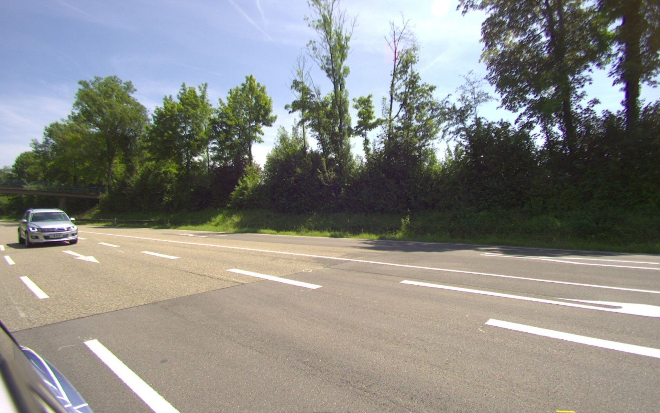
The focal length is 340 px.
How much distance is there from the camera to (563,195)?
52.8 ft

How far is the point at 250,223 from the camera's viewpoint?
95.3 feet

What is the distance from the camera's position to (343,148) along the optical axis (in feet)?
86.5

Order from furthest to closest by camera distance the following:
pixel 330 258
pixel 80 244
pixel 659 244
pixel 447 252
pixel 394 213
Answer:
pixel 394 213 > pixel 80 244 > pixel 659 244 > pixel 447 252 > pixel 330 258

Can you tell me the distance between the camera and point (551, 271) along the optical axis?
755 centimetres

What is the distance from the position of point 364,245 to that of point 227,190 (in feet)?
79.8

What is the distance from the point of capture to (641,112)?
52.1 feet

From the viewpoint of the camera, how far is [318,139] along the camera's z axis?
26.1 metres

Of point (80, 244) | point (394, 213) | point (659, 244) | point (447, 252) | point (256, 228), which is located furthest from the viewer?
point (256, 228)

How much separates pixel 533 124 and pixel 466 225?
19.3 feet

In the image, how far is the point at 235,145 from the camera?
34.3m

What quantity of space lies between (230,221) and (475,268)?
2616cm

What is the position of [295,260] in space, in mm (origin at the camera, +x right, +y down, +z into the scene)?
(-841, 1552, 9910)

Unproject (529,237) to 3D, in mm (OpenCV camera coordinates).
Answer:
(9293, 1407, 15607)

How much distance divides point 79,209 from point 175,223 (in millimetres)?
39808

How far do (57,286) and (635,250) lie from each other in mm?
16432

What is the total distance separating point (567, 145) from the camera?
1647 cm

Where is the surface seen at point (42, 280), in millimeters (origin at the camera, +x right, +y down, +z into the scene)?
(-6236, 1611, 7563)

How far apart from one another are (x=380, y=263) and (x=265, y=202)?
22.5m

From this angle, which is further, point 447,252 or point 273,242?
point 273,242

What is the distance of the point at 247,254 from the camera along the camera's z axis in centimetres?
1143

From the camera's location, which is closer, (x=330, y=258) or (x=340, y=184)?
(x=330, y=258)
